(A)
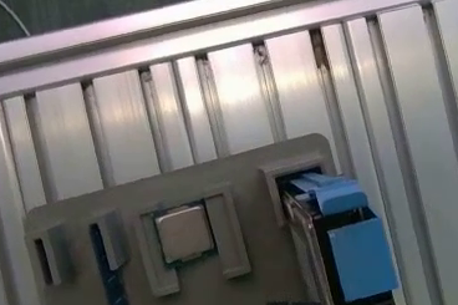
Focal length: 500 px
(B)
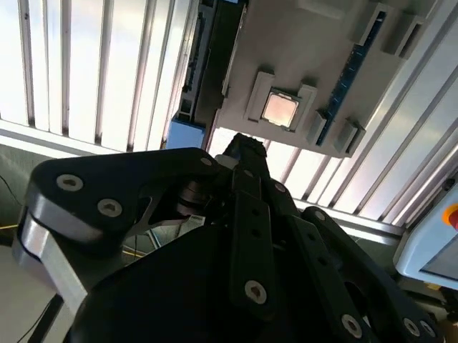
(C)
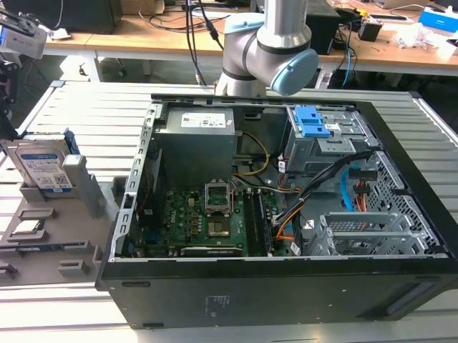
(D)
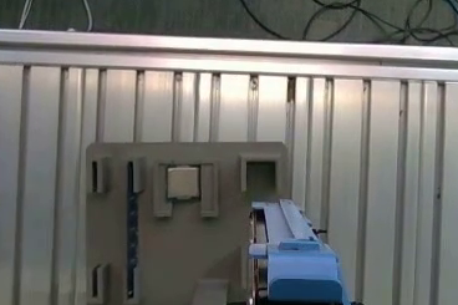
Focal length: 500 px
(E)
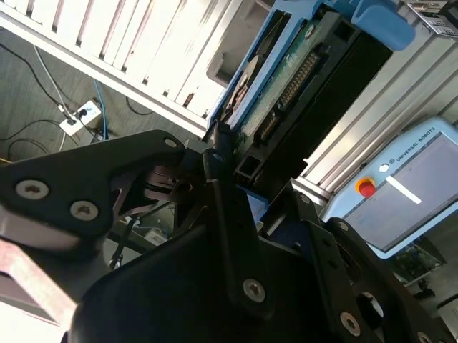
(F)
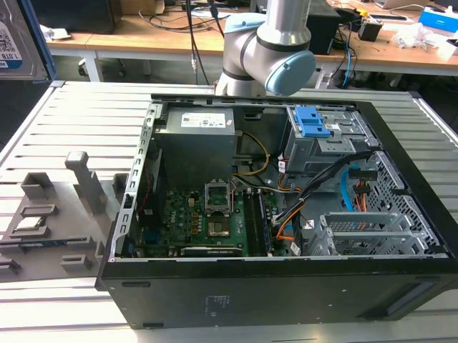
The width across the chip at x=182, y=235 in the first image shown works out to 0.032 m.
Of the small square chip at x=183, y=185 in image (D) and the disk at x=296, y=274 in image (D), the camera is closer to the disk.
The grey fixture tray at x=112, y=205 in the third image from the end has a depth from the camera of 0.508 m.
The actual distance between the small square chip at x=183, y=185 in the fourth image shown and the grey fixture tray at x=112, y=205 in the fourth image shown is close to 0.078 m.
